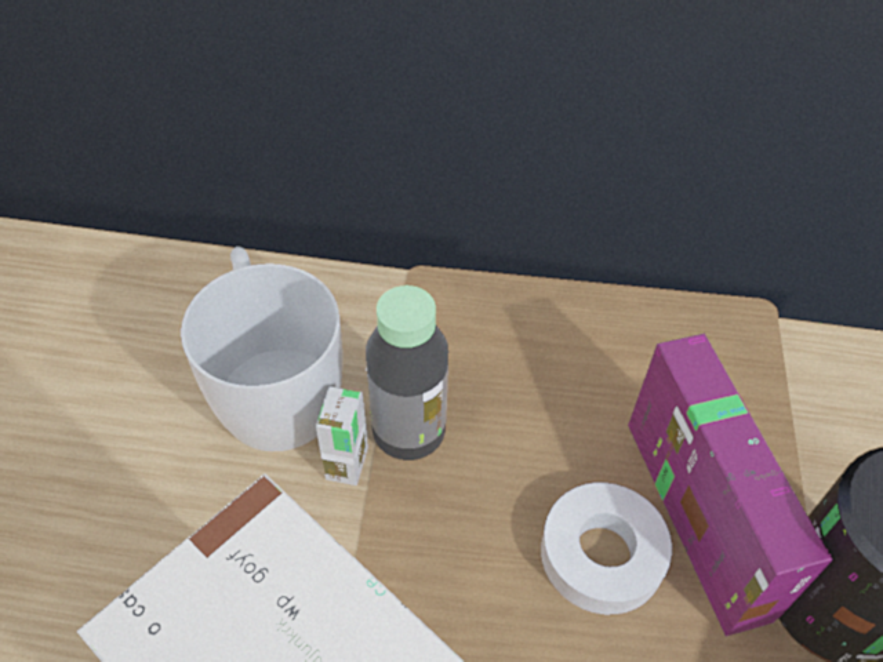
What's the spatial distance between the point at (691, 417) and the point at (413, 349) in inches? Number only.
6
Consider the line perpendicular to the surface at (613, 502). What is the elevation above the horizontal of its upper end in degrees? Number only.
90
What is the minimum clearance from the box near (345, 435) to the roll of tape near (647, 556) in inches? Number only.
4
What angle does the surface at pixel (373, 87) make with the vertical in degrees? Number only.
0
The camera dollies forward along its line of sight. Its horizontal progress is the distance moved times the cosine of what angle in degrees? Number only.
53
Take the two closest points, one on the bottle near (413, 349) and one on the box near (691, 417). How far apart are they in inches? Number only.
4
